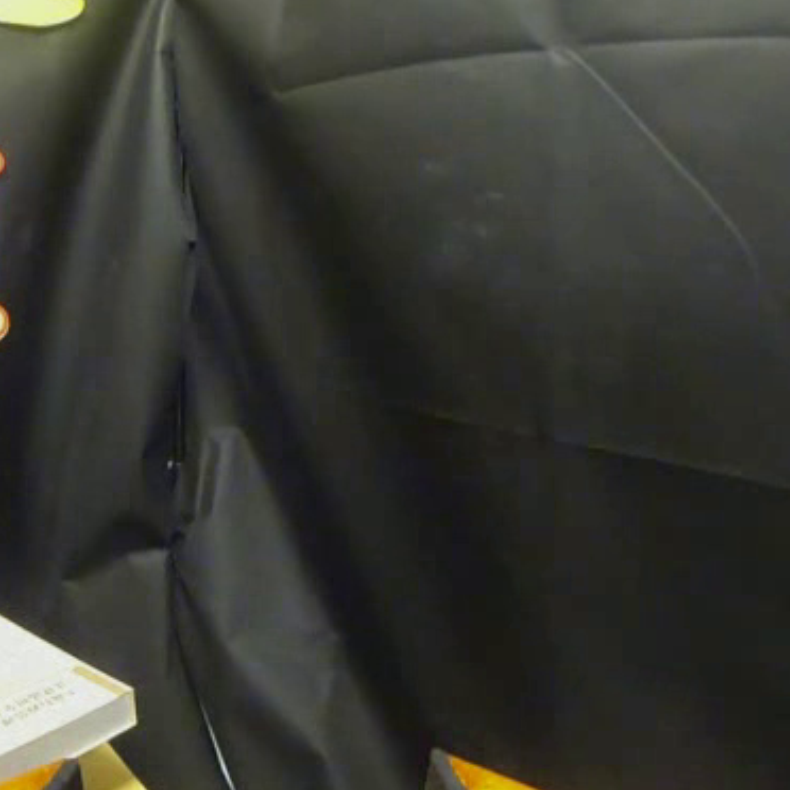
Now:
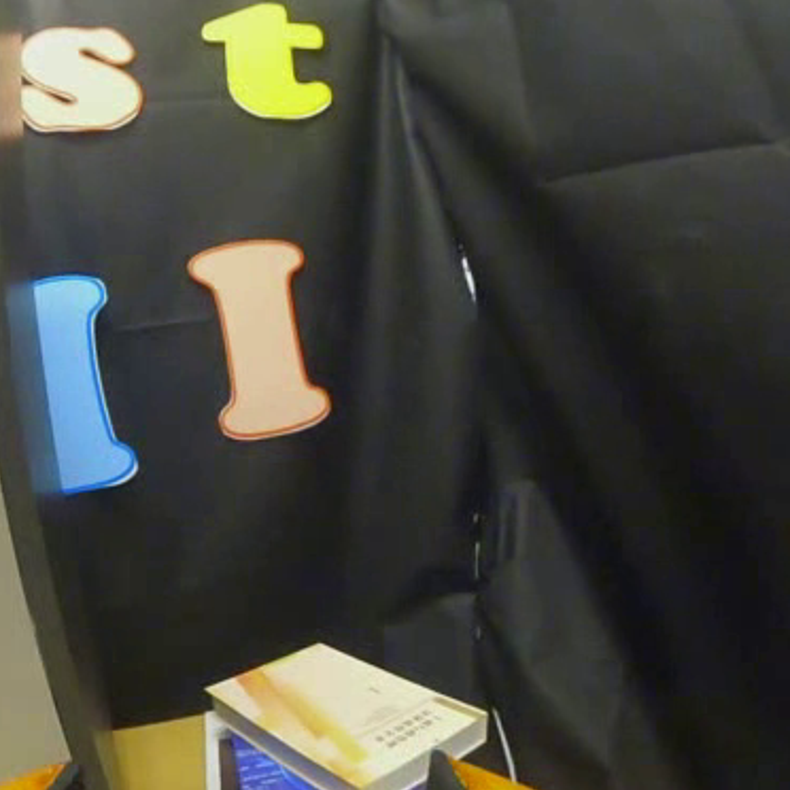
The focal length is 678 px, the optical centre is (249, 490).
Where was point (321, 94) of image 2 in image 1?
[74, 5]
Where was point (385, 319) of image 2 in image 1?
[91, 237]
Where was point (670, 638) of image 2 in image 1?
[384, 608]
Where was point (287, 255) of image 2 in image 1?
out of view
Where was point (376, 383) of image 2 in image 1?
[72, 306]
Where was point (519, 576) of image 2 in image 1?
[217, 533]
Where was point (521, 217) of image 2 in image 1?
[251, 131]
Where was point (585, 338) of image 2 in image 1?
[300, 260]
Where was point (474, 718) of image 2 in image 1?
[117, 695]
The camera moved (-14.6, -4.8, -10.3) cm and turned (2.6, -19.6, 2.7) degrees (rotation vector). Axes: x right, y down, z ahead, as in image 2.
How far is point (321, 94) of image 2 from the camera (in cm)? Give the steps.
Match in image 1: (74, 5)
Lens distortion: too large to triangulate
Estimated depth ≈ 94.8 cm
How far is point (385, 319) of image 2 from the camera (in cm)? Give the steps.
Match in image 1: (91, 237)
Lens distortion: too large to triangulate
Estimated depth ≈ 101.7 cm
